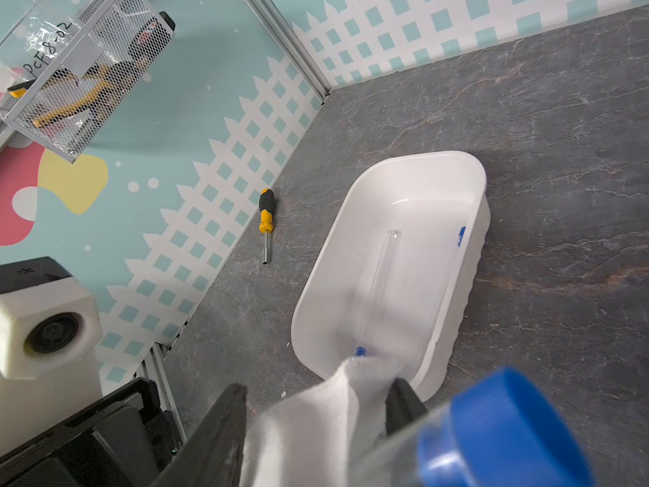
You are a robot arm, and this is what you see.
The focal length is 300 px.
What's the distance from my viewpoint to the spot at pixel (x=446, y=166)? about 32.8 centimetres
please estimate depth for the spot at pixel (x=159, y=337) about 68.6 centimetres
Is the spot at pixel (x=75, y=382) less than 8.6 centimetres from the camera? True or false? false
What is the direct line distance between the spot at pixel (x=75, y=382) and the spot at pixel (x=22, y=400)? about 2.1 centimetres
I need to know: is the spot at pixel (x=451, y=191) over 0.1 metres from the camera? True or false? true
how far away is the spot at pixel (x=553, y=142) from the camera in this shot about 32.6 centimetres
